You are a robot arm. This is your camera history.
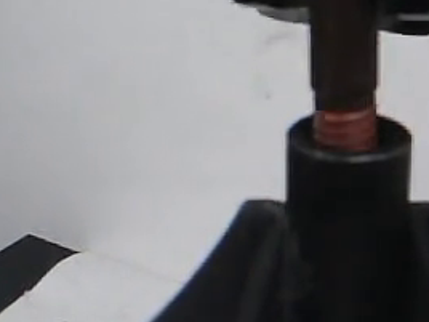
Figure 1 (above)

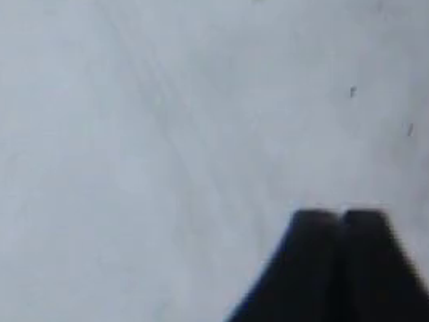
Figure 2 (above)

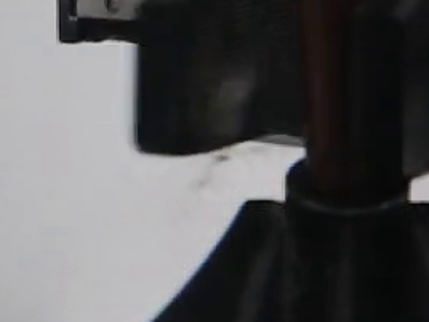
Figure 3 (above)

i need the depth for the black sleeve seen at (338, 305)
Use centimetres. The camera is 10.9 centimetres from the black sleeve seen at (338, 305).
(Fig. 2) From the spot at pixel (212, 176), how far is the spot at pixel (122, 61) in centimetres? 6.0 centimetres
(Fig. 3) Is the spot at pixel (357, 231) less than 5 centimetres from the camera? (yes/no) No.
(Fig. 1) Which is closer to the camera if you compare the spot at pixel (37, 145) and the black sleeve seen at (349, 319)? The black sleeve seen at (349, 319) is nearer the lens.
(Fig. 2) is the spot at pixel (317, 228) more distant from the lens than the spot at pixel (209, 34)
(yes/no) No.
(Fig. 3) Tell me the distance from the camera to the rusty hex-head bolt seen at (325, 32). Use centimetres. Roughly 9.6 centimetres.
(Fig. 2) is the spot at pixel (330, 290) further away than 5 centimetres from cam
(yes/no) Yes.
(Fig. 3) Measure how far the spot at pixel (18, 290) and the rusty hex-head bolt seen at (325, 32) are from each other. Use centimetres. Around 79.5 centimetres.
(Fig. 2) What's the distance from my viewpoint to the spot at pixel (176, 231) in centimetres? Estimated at 33.6 centimetres.
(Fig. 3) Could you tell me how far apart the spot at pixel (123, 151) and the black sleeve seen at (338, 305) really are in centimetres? About 65.2 centimetres apart.
